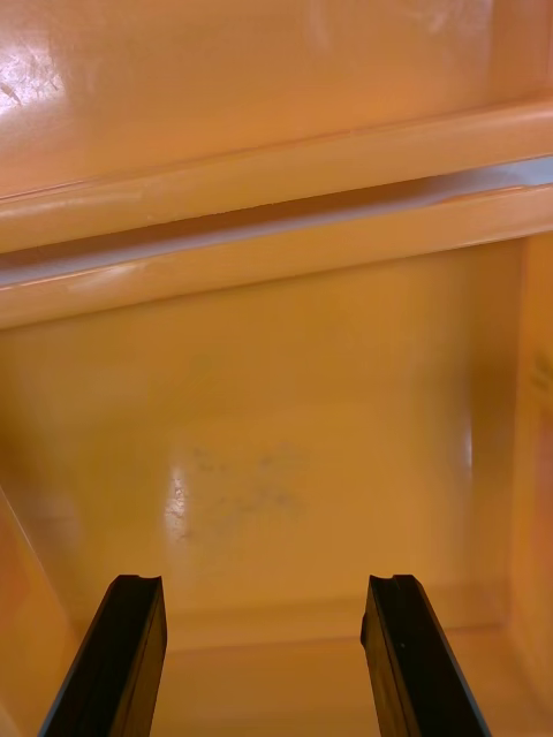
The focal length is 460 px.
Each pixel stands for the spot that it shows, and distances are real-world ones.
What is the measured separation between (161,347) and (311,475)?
11.1 cm

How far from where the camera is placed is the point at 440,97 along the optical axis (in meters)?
0.19

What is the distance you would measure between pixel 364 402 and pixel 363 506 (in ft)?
0.23

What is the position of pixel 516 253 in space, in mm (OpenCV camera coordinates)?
(116, -53, 210)

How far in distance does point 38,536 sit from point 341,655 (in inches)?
8.57

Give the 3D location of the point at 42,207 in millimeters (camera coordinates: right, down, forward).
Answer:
(-73, -52, 148)

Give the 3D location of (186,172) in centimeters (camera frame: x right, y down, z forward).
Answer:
(-2.6, -6.3, 14.5)

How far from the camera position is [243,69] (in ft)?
0.60

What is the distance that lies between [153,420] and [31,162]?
5.40 inches

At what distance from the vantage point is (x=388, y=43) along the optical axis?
7.03 inches

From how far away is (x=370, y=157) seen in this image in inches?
5.48

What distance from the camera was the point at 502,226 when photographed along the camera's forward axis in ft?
0.53

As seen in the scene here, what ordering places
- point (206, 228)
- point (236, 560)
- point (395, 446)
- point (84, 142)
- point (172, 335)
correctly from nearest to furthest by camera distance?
point (206, 228), point (84, 142), point (172, 335), point (395, 446), point (236, 560)

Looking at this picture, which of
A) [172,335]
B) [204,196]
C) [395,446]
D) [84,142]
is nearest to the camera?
[204,196]

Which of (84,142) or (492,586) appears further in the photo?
(492,586)

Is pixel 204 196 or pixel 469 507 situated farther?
pixel 469 507

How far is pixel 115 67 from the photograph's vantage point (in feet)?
0.60

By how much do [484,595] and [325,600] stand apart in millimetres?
104

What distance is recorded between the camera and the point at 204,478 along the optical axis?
0.869ft

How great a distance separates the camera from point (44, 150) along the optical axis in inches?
7.77

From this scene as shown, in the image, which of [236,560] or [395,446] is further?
[236,560]

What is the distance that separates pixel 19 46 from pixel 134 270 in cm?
11.3

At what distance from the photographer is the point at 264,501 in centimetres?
27.0
